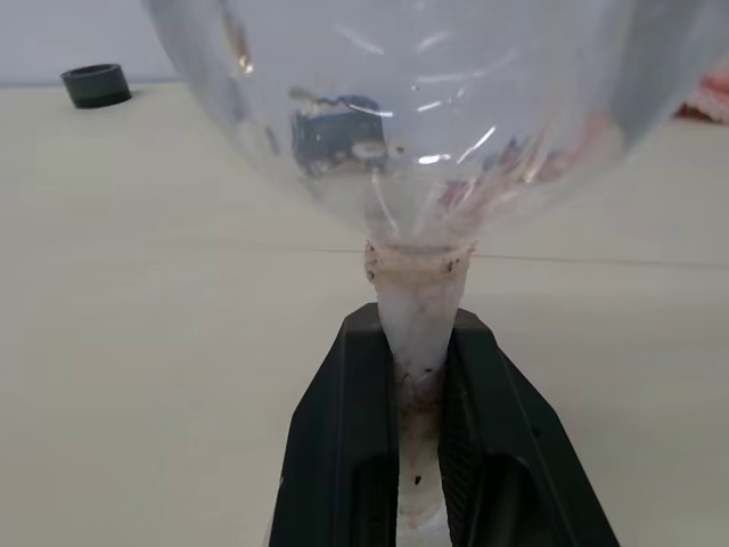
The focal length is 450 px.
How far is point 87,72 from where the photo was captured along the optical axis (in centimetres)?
51.8

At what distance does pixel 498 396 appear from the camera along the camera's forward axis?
66 mm

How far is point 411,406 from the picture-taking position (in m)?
0.08

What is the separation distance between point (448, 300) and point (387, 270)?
10mm

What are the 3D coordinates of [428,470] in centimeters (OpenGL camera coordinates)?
(1.2, -3.6, -8.2)

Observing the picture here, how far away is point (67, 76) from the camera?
0.49 m

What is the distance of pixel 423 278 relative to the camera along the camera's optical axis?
0.07 metres

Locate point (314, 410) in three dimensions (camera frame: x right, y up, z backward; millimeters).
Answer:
(-7, -20, -64)

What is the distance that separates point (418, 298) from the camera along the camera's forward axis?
0.221 ft

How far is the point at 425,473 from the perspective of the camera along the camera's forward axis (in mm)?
82

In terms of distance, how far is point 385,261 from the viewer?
6.5 cm

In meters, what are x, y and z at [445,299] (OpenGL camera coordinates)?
(0.013, -0.004, -0.068)

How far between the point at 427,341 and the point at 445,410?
13mm

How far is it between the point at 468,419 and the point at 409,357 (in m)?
0.01

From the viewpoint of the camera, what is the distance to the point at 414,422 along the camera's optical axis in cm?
7.7
